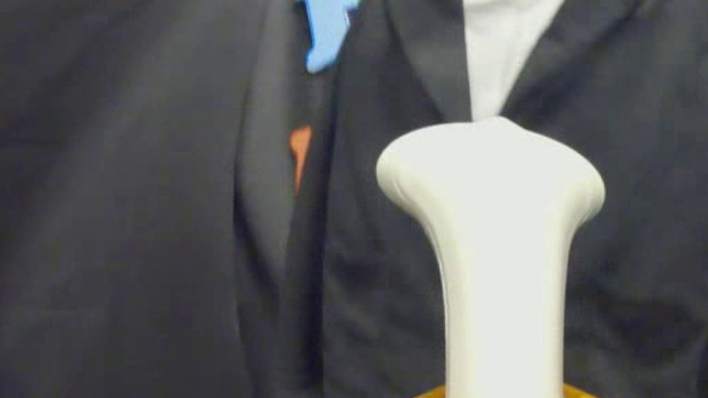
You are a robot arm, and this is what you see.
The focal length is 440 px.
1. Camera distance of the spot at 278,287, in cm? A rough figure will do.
100 cm
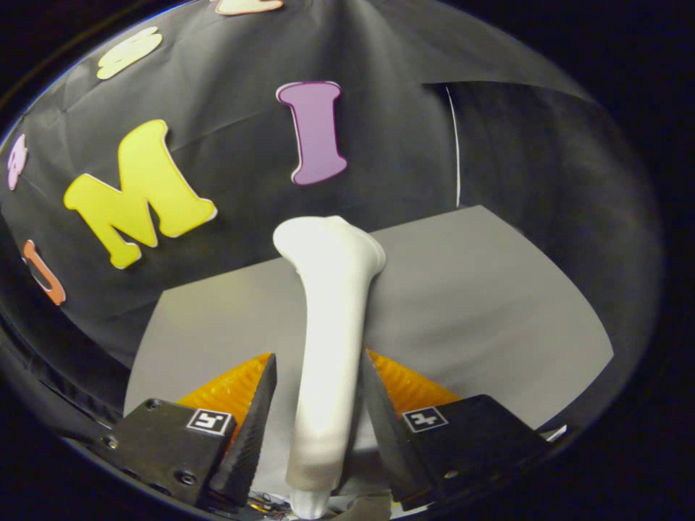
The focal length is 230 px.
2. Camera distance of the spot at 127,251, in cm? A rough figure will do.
39 cm
